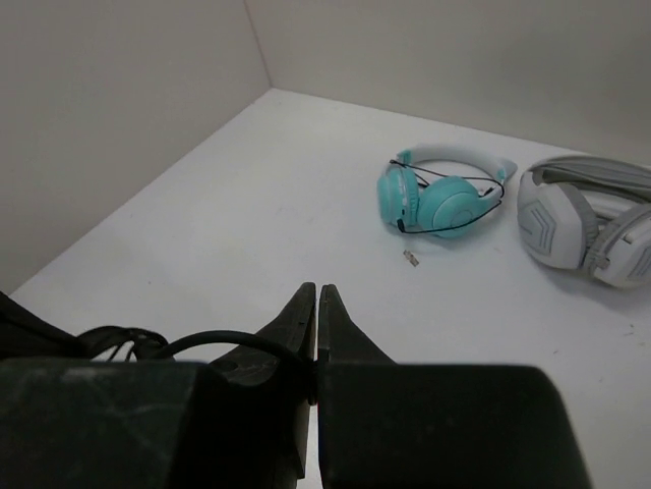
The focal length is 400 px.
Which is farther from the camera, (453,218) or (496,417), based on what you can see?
(453,218)

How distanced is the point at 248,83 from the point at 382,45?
345 mm

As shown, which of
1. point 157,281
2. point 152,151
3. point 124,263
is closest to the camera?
point 157,281

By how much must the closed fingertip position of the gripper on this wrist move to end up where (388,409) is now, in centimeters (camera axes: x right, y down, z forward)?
(1.0, -0.6, -11.8)

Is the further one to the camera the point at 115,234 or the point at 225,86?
the point at 225,86

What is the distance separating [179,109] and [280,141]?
20.8cm

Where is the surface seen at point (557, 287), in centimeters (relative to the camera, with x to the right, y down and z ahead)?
(27.0, 5.6, 47.9)

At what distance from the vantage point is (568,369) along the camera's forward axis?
416 millimetres

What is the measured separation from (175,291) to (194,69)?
0.462 m

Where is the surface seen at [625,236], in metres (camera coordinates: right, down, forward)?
(0.296, -0.005, 0.402)

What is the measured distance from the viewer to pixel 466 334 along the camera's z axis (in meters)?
0.462

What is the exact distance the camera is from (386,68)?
0.734m

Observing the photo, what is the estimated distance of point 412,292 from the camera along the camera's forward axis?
512mm

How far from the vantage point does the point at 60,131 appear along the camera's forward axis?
2.086 feet

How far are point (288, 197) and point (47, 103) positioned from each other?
39.7 cm

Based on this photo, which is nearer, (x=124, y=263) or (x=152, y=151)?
(x=124, y=263)

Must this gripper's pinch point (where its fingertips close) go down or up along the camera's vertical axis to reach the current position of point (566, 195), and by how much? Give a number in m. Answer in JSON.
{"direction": "up", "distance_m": 0.072}

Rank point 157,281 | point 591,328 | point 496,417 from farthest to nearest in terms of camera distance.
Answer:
point 157,281 > point 591,328 > point 496,417

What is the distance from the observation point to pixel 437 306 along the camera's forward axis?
493 mm

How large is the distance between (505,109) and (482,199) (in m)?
0.221

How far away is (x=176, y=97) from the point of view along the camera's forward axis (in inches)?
30.52

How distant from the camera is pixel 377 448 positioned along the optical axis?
29mm

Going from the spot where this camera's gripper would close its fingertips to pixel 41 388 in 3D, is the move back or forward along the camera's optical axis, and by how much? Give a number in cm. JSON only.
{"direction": "back", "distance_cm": 11.7}

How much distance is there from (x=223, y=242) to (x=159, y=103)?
0.327 meters

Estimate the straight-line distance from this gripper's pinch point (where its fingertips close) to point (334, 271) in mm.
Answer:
410

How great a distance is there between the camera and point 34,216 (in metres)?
0.645

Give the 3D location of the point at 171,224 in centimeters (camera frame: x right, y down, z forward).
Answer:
(-28.3, -2.9, 69.0)
